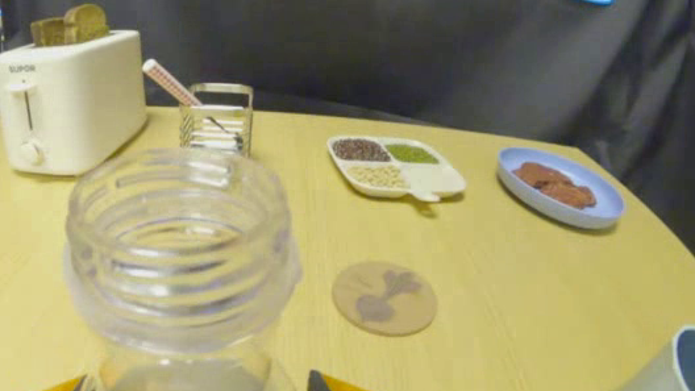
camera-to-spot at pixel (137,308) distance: 6.8 cm
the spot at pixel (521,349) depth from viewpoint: 30.0 cm
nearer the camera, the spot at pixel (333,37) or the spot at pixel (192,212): the spot at pixel (192,212)
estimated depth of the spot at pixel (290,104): 79.6 cm
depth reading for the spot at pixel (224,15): 68.7 cm
